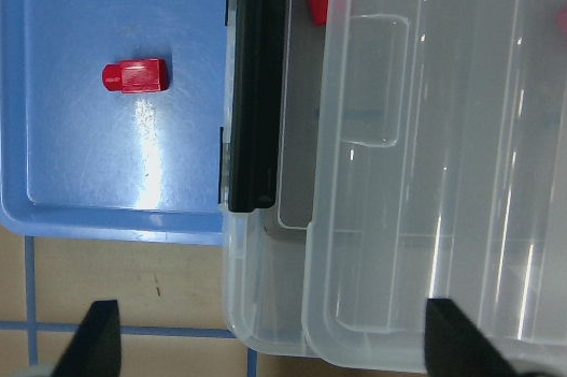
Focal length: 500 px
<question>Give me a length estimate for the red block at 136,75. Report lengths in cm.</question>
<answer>6.1</answer>
